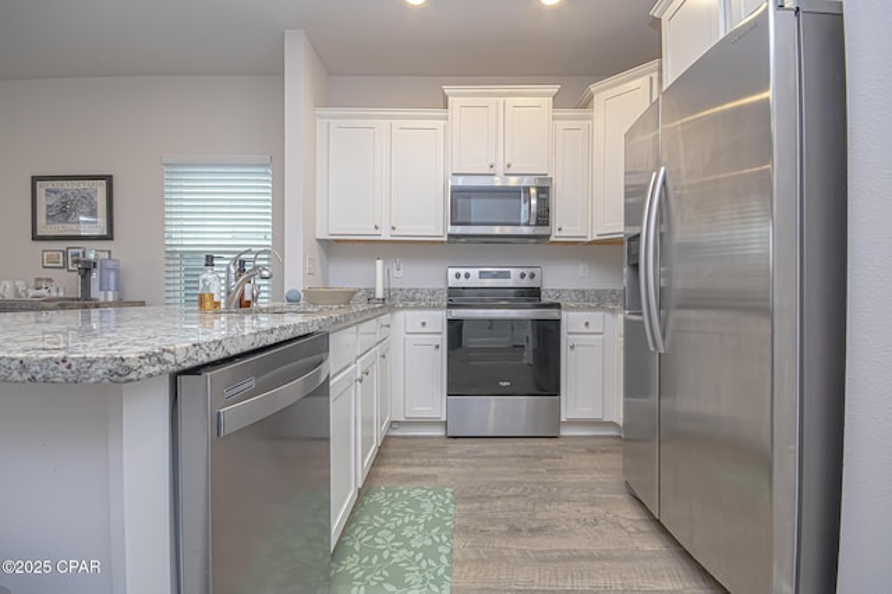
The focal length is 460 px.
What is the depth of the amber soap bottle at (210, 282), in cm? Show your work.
Edge pixels: (209, 254), (209, 311)
Actual span ~ 22.0 cm
Span in pixels = 311 - 254 = 57 px
Depth = focal length * actual span / span in pixels = 460 * 22.0 / 57 = 177.5 cm
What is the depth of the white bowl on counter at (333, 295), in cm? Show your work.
Edge pixels: (302, 291), (357, 292)
Actual span ~ 27.7 cm
Span in pixels = sqrt((357 - 302)**2 + (292 - 291)**2) = 55 px
Depth = focal length * actual span / span in pixels = 460 * 27.7 / 55 = 231.7 cm
